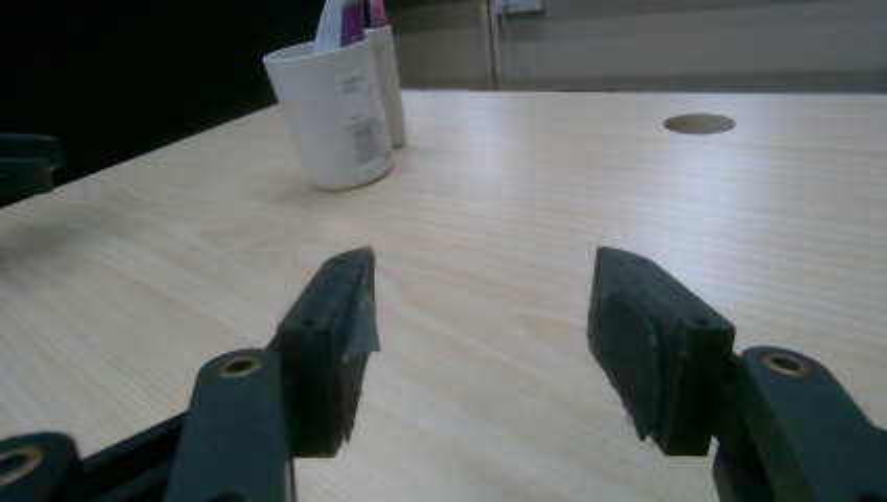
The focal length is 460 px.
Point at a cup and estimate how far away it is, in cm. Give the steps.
Position in the image: (337, 111)
Edge pixels: (317, 53), (351, 187)
Size in pixels = √((351 - 317)² + (187 - 53)²) = 138 px
Actual size ≈ 9.4 cm
Distance = focal length × actual size / size in pixels = 460 × 9.4 / 138 = 31.3 cm
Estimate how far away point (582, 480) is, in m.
0.135
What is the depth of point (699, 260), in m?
0.212
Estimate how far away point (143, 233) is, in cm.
33.8
